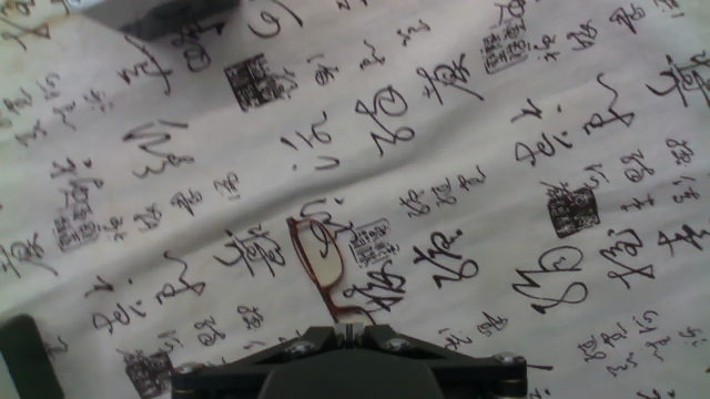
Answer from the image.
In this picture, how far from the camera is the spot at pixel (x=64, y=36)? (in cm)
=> 32.7 cm
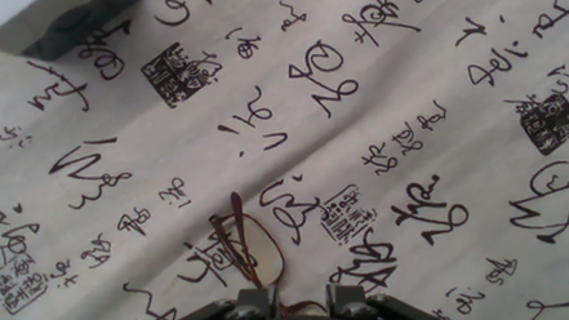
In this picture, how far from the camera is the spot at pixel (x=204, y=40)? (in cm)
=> 33.4 cm
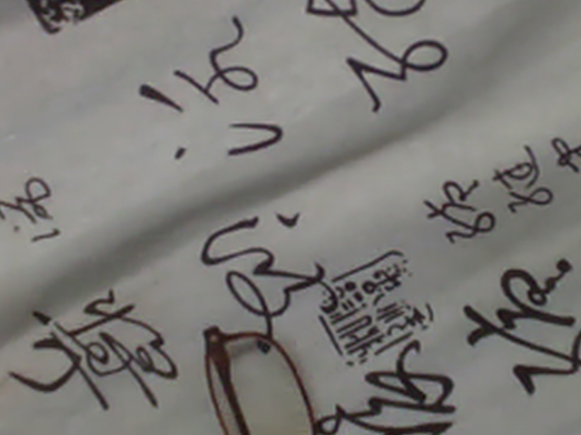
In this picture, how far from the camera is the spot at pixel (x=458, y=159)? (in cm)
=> 32.1 cm
